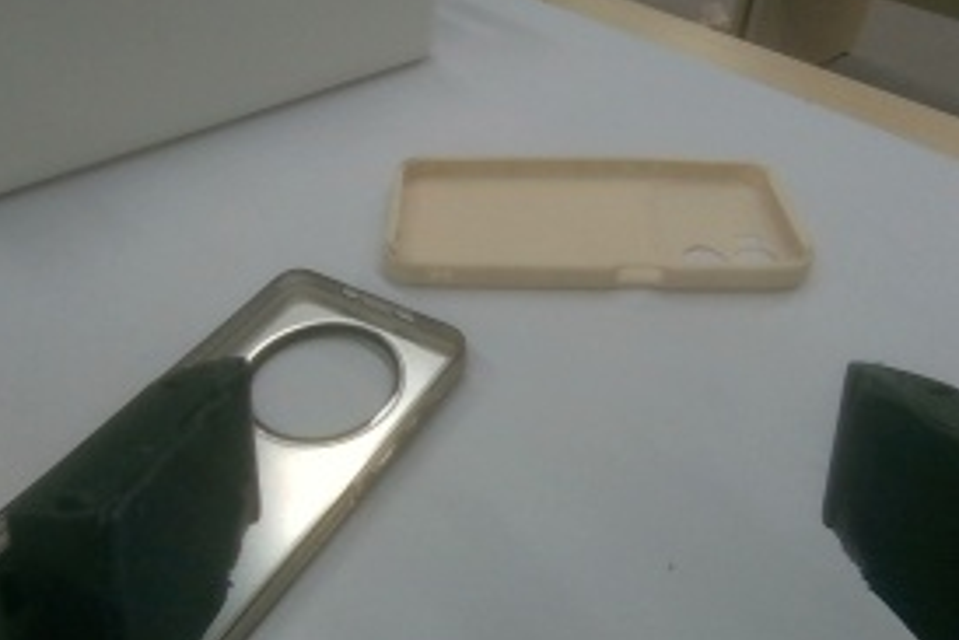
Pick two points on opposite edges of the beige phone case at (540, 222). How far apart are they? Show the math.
Actual span ≈ 16.9 cm
Edges: (390, 220), (796, 226)
Span in the image = √((796 − 390)² + (226 − 220)²) = 406 px
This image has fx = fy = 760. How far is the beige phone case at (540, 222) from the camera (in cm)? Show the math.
Distance from the camera = focal length × actual span ÷ span in the image = 760 × 16.9 ÷ 406 = 31.6 cm
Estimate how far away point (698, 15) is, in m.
2.198
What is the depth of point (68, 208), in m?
0.329
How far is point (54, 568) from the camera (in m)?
0.063
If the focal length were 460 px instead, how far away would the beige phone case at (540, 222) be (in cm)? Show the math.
Distance from the camera = focal length × actual span ÷ span in the image = 460 × 16.9 ÷ 406 = 19.1 cm
